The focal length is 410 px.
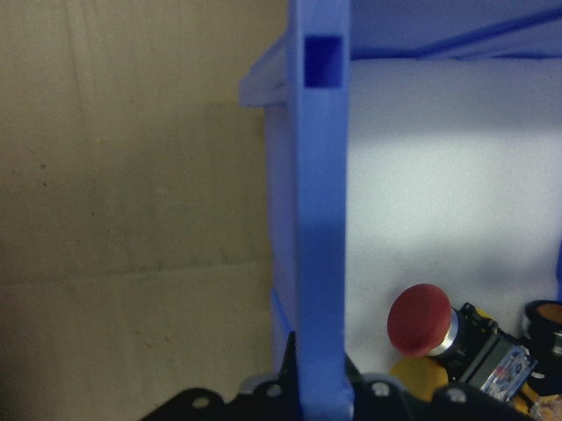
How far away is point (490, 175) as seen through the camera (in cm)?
28.7

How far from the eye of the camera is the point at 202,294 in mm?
276

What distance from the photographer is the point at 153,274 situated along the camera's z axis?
0.27 m

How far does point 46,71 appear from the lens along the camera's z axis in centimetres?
23.8

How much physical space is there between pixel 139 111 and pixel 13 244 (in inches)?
4.57

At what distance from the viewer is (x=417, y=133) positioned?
0.888 feet

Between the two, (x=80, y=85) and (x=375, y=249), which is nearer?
(x=80, y=85)

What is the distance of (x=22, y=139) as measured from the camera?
0.24 m

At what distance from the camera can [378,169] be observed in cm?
27.3

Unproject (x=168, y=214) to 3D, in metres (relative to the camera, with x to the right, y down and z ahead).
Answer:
(-0.074, 0.003, 0.259)

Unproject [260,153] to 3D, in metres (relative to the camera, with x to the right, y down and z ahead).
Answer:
(-0.015, -0.036, 0.260)

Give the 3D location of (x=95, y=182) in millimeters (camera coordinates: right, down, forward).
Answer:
(-118, -17, 252)

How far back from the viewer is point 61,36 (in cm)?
23.5

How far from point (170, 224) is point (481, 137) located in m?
0.22

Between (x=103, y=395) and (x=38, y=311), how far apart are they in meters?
0.07

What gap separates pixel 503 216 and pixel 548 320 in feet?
0.26

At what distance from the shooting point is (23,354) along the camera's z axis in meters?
0.27

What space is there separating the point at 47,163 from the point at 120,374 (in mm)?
149

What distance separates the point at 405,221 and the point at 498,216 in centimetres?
7.2
